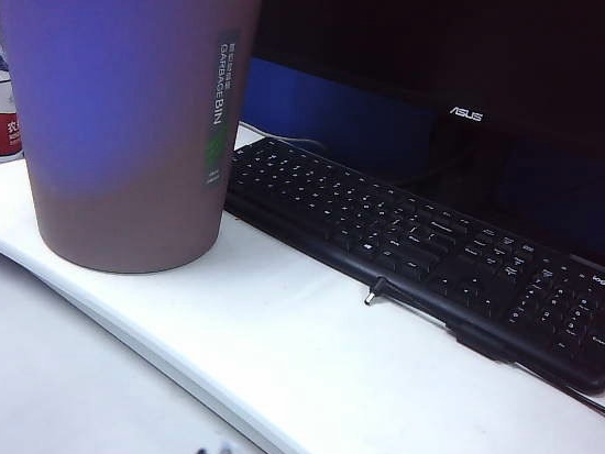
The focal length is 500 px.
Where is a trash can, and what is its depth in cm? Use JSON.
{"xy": [132, 120], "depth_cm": 34.3}
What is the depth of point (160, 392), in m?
0.38
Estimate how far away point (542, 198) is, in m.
0.59
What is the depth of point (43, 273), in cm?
42.6
